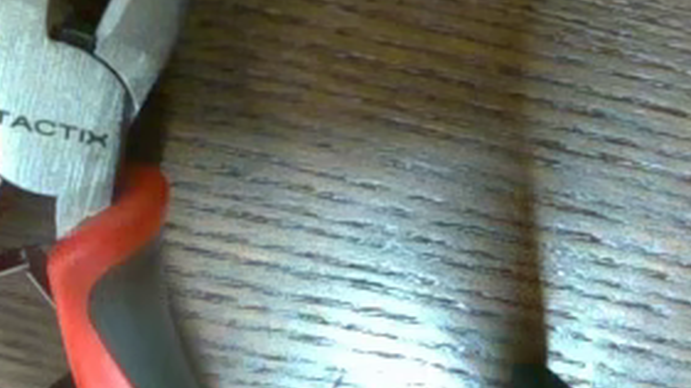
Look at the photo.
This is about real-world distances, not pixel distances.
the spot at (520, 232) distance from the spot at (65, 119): 4.9 cm
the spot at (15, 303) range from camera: 9.2 cm
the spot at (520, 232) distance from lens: 8.9 cm
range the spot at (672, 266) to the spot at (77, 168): 6.5 cm
